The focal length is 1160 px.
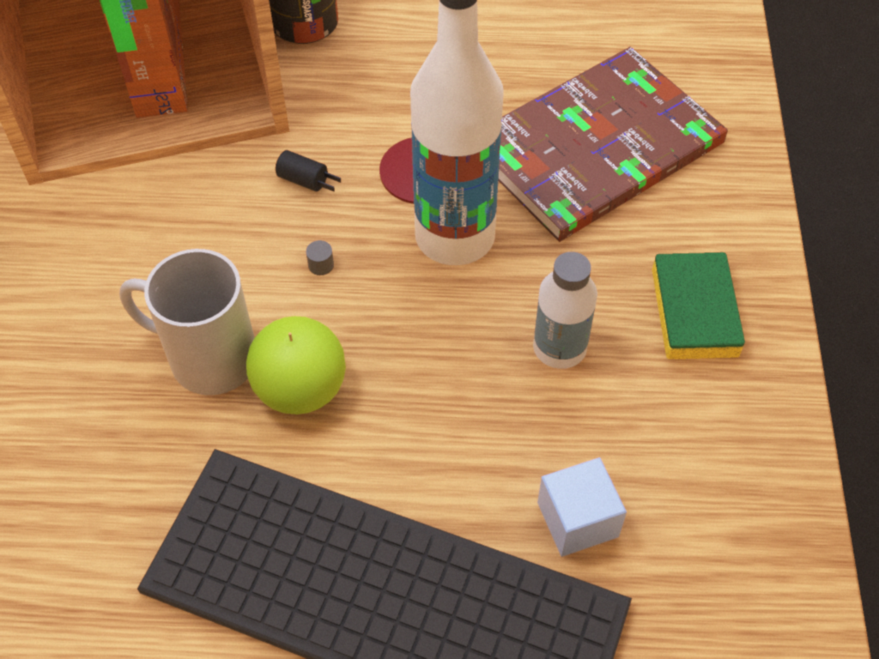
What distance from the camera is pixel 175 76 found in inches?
44.42

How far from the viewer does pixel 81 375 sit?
1014 millimetres

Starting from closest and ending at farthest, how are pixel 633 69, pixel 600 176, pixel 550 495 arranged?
pixel 550 495 < pixel 600 176 < pixel 633 69

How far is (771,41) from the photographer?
253.5 cm

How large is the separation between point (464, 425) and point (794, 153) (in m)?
1.599

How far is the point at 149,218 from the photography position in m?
1.111

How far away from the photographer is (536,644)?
0.863m

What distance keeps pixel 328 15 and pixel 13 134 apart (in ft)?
1.145

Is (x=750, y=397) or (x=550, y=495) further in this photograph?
(x=750, y=397)

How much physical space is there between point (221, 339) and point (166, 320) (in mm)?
49

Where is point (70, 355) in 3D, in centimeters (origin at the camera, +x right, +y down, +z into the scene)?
(-32.6, 2.3, 102.5)

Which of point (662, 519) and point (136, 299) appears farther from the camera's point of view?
point (136, 299)

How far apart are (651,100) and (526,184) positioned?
0.170 m

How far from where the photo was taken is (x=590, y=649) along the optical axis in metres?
0.861

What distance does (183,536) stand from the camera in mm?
912

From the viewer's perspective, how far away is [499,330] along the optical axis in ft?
3.407

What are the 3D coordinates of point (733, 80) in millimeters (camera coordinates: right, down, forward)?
(307, -260, 1211)
